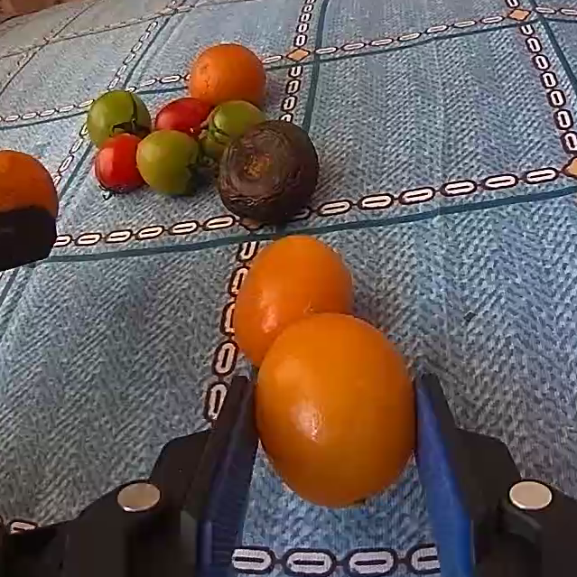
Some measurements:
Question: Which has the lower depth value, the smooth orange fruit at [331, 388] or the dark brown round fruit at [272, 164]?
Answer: smooth orange fruit

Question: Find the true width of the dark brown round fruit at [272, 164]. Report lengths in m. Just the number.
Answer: 0.038

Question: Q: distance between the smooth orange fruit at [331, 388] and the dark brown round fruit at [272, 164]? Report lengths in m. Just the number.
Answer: 0.117

